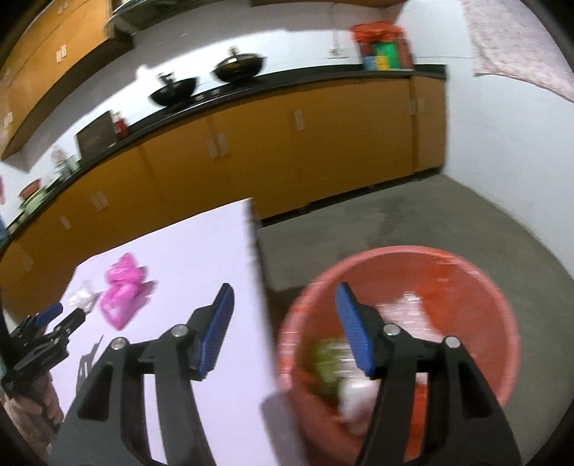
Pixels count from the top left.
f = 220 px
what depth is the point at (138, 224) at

106.5 centimetres

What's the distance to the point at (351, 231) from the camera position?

110.1 centimetres

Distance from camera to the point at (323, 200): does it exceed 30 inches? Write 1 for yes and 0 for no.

1

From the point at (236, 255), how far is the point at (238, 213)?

12.0 centimetres

